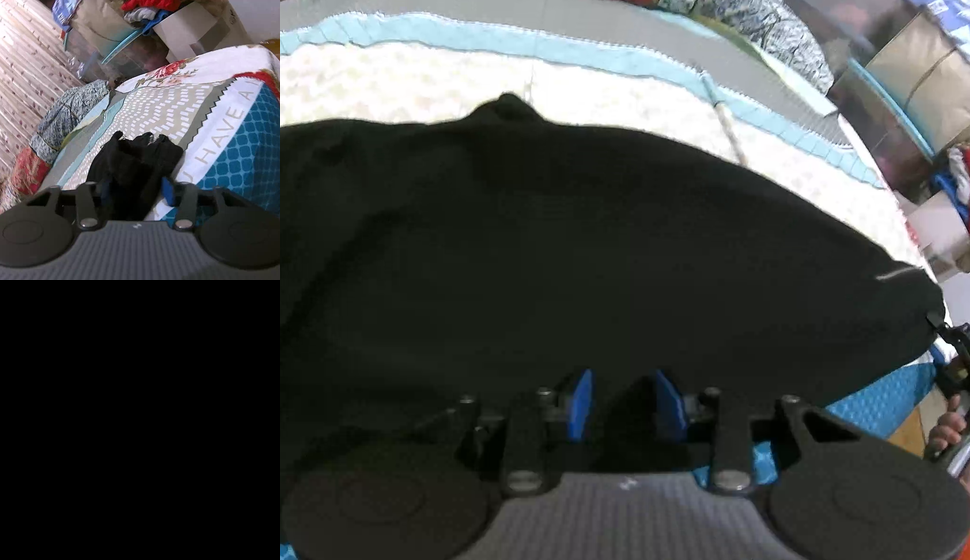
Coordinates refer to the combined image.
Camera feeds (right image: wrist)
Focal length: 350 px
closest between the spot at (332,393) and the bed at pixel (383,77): the spot at (332,393)
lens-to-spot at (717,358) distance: 18.4 centimeters
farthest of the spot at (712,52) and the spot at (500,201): the spot at (712,52)
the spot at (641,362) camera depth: 16.8 centimeters
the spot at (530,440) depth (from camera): 7.4 centimeters
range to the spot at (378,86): 20.6 centimeters
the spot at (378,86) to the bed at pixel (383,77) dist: 1.6 centimeters
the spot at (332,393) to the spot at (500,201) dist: 13.2 centimeters
